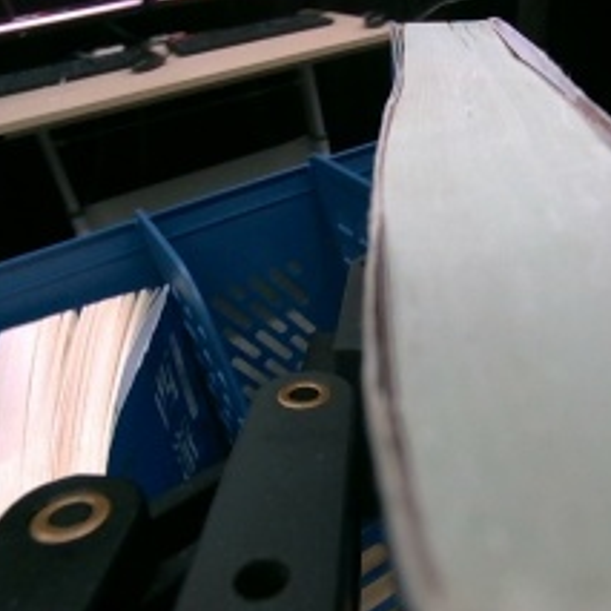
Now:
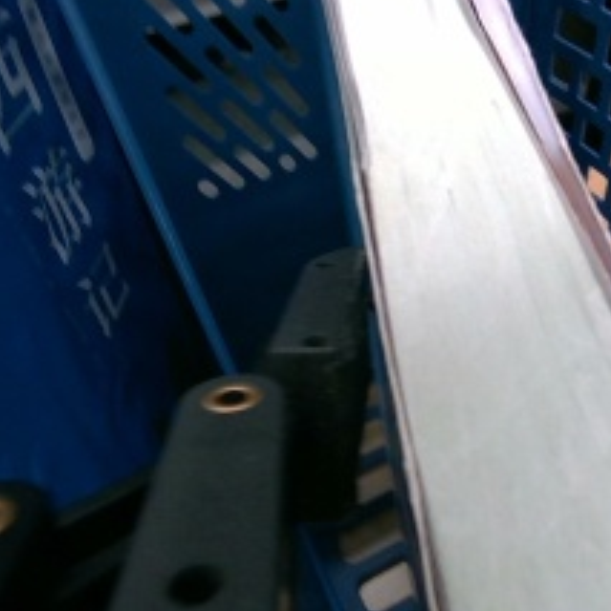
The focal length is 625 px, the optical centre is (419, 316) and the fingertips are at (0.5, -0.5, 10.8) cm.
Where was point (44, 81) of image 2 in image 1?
[180, 383]
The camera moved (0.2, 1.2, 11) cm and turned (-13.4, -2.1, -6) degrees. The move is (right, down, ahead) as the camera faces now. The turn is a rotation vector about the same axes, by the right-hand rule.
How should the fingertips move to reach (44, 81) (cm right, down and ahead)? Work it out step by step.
Same point in image 1: (180, 383)
Lens distortion: small
Corrected for the turn = (180, 383) rotated by (13.4, 2.1, 6) degrees = (206, 212)
Disparity in x = 206 - 44 = 162 px
Pixels from centre = 206 - 419 = -213 px
Depth = (focal length × move right - pixels from centre × move ahead) / disparity = (625 × 0.2 - (-213) × 11) / 162 = (125 - (-2343)) / 162 = 2468 / 162 = 15.2 cm
Right of the camera = (x - centre x) × depth / focal length = (44 - 419) × 15.2 / 625 = -9.1 cm
Down from the camera = (y - centre y) × depth / focal length = (81 - 316) × 15.2 / 625 = -5.7 cm
Offset = (right, down, depth) - fingertips = (-9.1, -5.7, 15.2) - (0.5, -0.5, 10.8) = (-9.6, -5.2, 4.4) cm
Between the fingers? no
